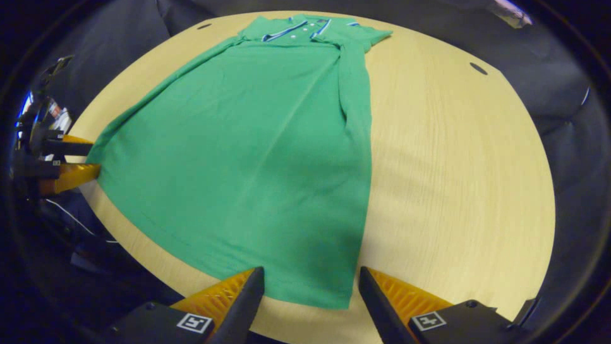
From the camera's viewpoint, the closer of the surface at 260,291 and the surface at 435,312 is the surface at 435,312.
The picture puts the surface at 423,212 at a depth of 15.0 cm.
Looking at the surface at 154,225 and the surface at 342,311, what sits nearer the lens is the surface at 342,311.
Looking through the camera, the surface at 352,338 is about 10.3 cm away.
The surface at 403,309 sits 7.4 cm from the camera.
The surface at 435,312 and the surface at 260,291 are 11.4 cm apart.
Measured point to point, the surface at 403,309 and the surface at 352,338 are 7.3 cm apart.
